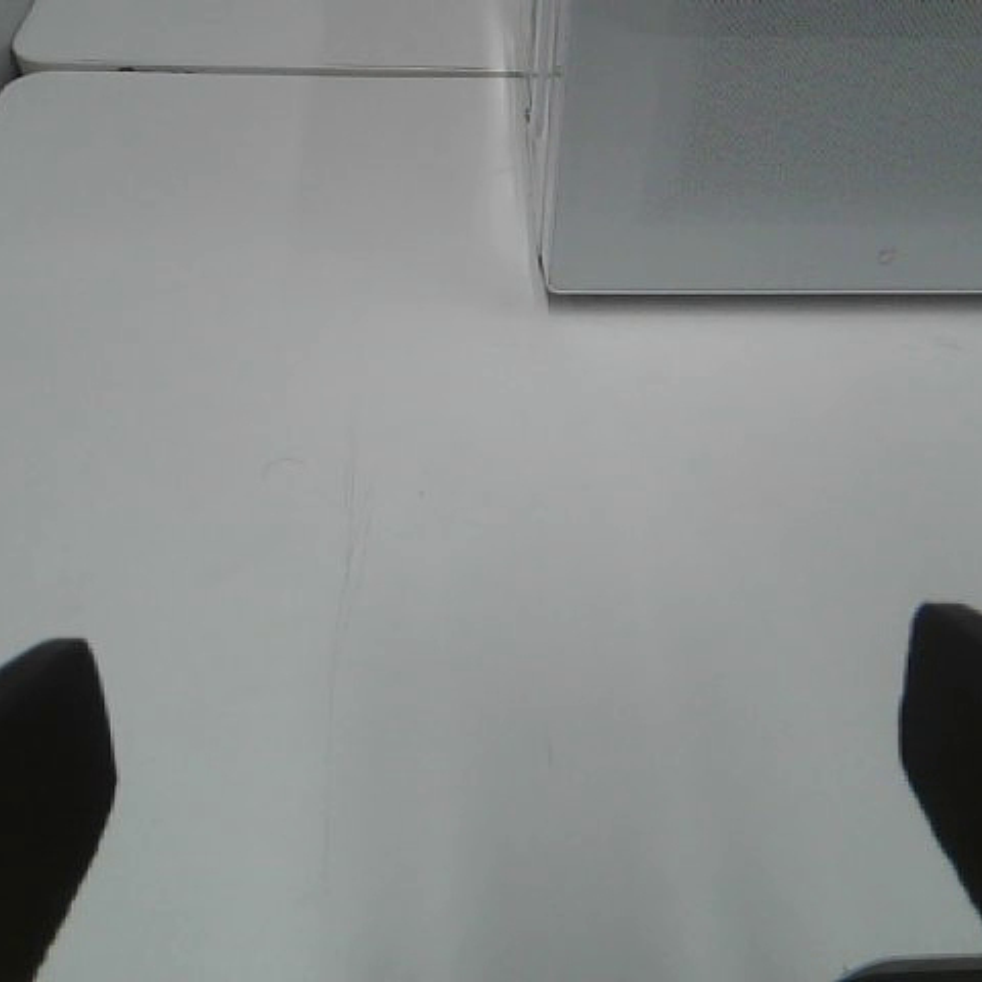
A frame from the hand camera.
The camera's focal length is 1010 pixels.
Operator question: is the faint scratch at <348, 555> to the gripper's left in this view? Yes.
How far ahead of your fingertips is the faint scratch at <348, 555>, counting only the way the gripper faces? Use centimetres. 28.9 centimetres.
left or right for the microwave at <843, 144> Right.
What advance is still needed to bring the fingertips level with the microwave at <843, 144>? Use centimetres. 39.2 centimetres.
